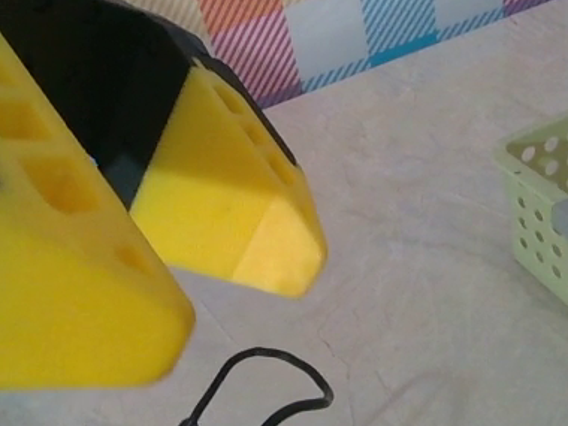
[request] Of the spot at (519,189) and the spot at (492,214), which sits deeper in the scene? Answer in JSON.
[reply] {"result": "spot at (492,214)"}
[request] How far is the spot at (519,189) to the spot at (492,214) (cm)? Answer in JSON.
[reply] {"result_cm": 9.4}
[request] From the camera, how far is the spot at (213,135) (cm)? Answer in JSON.
[reply] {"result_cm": 15.3}
[request] Say the depth of the spot at (538,17). [cm] Answer in JSON.
[reply] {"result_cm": 65.7}
